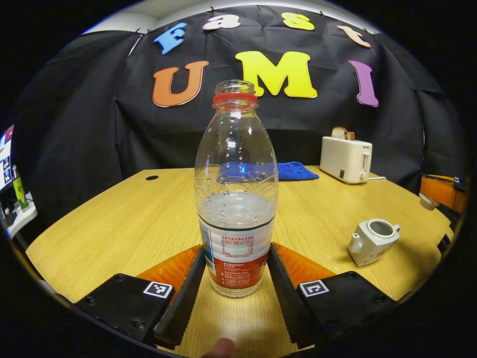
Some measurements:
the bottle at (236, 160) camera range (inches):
3.6
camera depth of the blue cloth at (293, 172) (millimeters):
496
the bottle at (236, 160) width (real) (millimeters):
56
